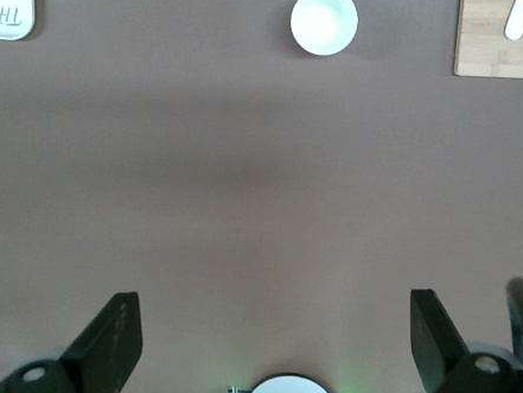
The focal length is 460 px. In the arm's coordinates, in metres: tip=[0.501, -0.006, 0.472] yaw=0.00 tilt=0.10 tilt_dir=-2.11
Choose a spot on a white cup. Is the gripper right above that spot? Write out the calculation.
White cup: at (324, 14)
Where the gripper would land: (312, 103)
Error right in the picture ≈ 0.017 m
Error up in the picture ≈ 0.115 m
Picture right, in the arm's axes = (cos(yaw), sin(yaw)) = (cos(0.00), sin(0.00)) = (1.000, 0.000)
Picture up, in the arm's axes = (-sin(yaw), cos(yaw)) = (0.000, 1.000)
Move = error right × picture right + error up × picture up = 0.017 × (1.000, 0.000) + 0.115 × (0.000, 1.000) = (0.017, 0.115) m
Target = tip + move = (0.501, -0.006) + (0.017, 0.115) = (0.518, 0.109) m
Length of the move = √(0.017² + 0.115²) = 0.116 m
Lined up (within 0.02 m)? 0.116 ≥ 0.02, so no
